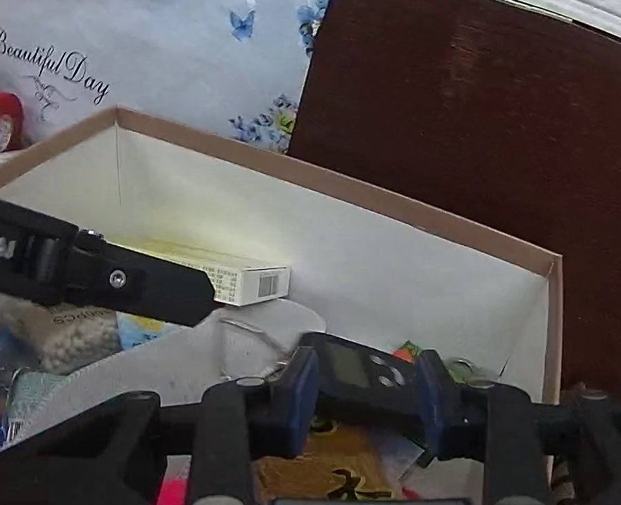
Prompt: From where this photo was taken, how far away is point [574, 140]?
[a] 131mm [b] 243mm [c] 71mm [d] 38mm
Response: b

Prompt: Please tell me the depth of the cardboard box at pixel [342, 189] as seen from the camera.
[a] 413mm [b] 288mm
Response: b

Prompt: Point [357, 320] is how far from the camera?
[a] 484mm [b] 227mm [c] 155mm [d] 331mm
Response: d

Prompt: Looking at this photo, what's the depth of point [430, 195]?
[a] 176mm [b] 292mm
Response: b

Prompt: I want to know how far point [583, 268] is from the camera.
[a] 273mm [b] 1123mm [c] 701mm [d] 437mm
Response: a

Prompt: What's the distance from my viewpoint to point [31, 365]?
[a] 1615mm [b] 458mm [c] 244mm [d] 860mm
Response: c

